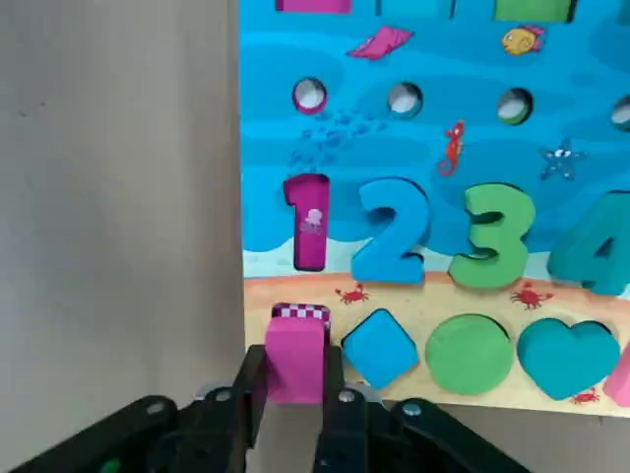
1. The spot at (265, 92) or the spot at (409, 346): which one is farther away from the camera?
the spot at (409, 346)
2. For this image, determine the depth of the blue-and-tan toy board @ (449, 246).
around 0.140 metres
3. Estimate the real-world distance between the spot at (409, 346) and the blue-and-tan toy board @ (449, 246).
around 0.042 metres
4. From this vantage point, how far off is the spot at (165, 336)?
around 0.167 metres
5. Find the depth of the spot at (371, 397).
around 0.120 metres
